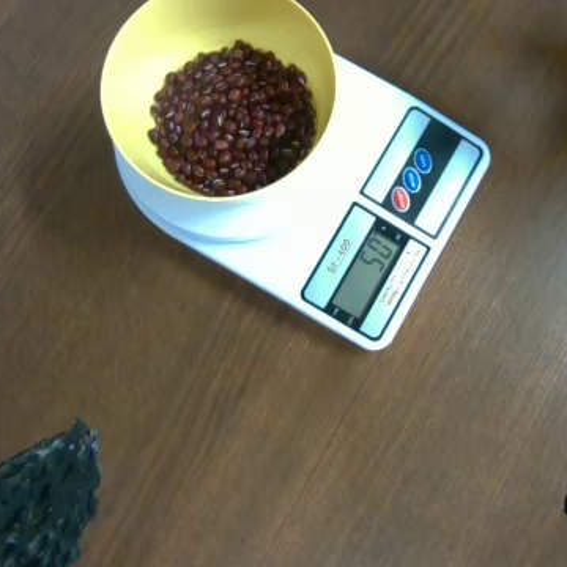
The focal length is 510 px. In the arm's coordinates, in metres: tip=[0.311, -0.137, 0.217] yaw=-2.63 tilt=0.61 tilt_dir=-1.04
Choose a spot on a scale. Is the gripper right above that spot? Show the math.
Scale: at (388, 237)
Where the gripper would land: (344, 394)
Offset right in the picture: about 0.027 m
Offset up in the picture: about 0.096 m
Picture right, in the arm's axes = (cos(yaw), sin(yaw)) = (cos(-2.63), sin(-2.63)) = (-0.872, -0.490)
Picture up, in the arm's axes = (-sin(yaw), cos(yaw)) = (0.490, -0.872)
Move = offset right * picture right + offset up * picture up = 0.027 * (-0.872, -0.490) + 0.096 * (0.490, -0.872) = (0.023, -0.097) m
Target = tip + move = (0.311, -0.137) + (0.023, -0.097) = (0.334, -0.234) m
Distance to move = sqrt(0.023^2 + (-0.097)^2) = 0.100 m
Lined up (within 0.02 m)? 0.100 >= 0.02, so no
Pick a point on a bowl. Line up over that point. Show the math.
Bowl: at (137, 57)
Where the gripper would land: (344, 394)
Offset right in the picture: about -0.112 m
Offset up in the picture: about 0.181 m
Picture right, in the arm's axes = (cos(yaw), sin(yaw)) = (cos(-2.63), sin(-2.63)) = (-0.872, -0.490)
Picture up, in the arm's axes = (-sin(yaw), cos(yaw)) = (0.490, -0.872)
Move = offset right * picture right + offset up * picture up = -0.112 * (-0.872, -0.490) + 0.181 * (0.490, -0.872) = (0.186, -0.103) m
Target = tip + move = (0.311, -0.137) + (0.186, -0.103) = (0.497, -0.240) m
Distance to move = sqrt(0.186^2 + (-0.103)^2) = 0.213 m
Already lined up (within 0.02 m)? 0.213 >= 0.02, so no
